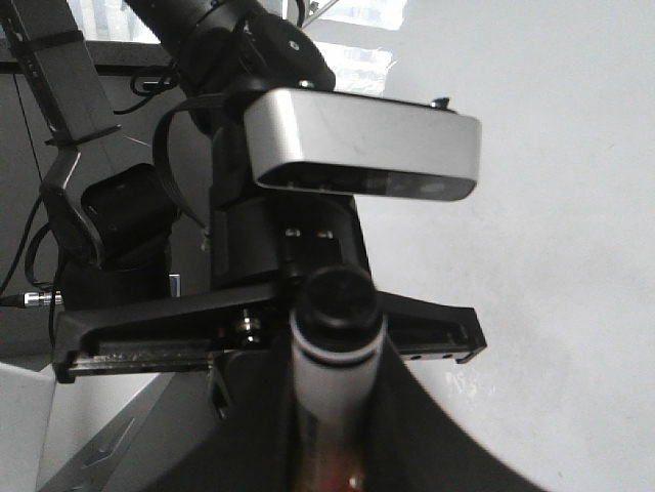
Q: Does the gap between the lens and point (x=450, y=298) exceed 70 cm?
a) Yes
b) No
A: b
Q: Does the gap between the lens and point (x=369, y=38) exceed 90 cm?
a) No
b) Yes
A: a
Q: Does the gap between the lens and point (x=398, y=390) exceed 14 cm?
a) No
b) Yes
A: a
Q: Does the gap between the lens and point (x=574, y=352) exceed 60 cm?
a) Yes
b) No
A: b
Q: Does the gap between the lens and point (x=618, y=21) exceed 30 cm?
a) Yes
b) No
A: a
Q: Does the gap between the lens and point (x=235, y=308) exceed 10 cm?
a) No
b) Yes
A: b
